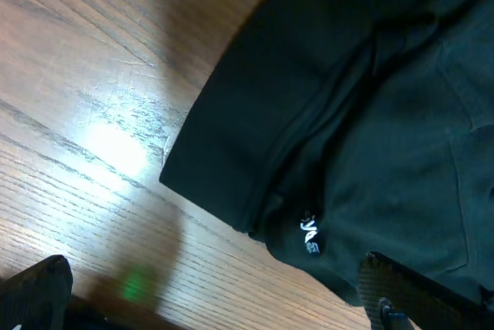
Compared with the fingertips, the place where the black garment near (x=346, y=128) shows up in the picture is higher.
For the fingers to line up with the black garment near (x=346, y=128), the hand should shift 82mm right.
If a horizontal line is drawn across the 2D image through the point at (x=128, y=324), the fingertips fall above it.
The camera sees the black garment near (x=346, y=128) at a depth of 188mm.
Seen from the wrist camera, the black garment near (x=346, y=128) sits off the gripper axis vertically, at 8mm up.
